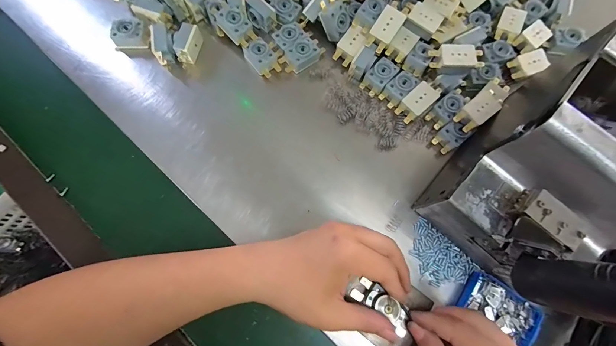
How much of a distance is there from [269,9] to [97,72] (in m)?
0.221

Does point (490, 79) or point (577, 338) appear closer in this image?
point (577, 338)

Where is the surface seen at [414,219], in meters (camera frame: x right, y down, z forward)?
(0.118, 0.052, 0.316)

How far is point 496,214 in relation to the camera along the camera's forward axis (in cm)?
24.0

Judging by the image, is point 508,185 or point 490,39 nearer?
point 508,185

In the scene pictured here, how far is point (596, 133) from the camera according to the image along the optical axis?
19.0 centimetres

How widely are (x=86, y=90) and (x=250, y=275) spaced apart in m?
0.295

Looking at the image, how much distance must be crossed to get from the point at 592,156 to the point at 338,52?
260 mm

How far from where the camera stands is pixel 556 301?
19.0cm

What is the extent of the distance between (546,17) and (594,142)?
288 mm

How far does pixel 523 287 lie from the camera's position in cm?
21.4

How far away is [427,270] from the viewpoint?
30.3cm

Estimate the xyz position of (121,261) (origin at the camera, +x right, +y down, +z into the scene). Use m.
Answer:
(-0.176, 0.084, 0.271)

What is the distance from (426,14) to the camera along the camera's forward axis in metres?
0.342

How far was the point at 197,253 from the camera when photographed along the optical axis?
0.886ft

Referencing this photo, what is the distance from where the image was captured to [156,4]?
359mm

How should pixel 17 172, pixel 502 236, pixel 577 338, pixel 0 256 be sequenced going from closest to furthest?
pixel 502 236 < pixel 577 338 < pixel 17 172 < pixel 0 256

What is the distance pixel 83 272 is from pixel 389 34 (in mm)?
395

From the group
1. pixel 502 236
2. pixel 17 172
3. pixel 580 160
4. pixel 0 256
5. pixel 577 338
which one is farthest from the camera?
pixel 0 256

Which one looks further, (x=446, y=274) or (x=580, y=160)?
(x=446, y=274)

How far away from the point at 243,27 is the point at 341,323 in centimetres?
32.7

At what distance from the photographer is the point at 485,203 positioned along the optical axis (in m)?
0.242

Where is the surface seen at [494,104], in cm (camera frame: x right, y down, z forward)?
(20.3, -7.4, 31.2)
